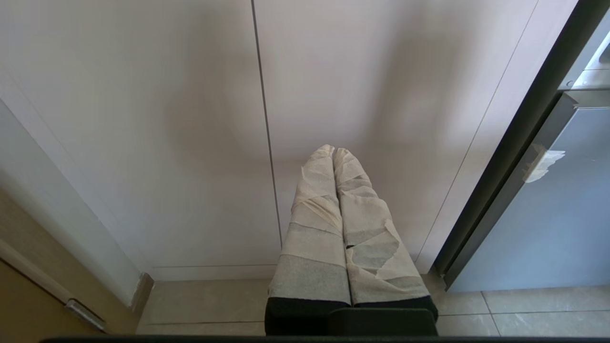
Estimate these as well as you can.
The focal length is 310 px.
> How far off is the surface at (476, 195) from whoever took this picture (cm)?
88.4
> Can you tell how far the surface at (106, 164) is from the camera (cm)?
70.8
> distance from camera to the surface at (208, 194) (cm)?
80.1
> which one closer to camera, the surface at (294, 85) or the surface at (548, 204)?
surface at (294, 85)
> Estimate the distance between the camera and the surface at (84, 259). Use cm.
78.1
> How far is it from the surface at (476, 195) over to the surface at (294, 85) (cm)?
62.5
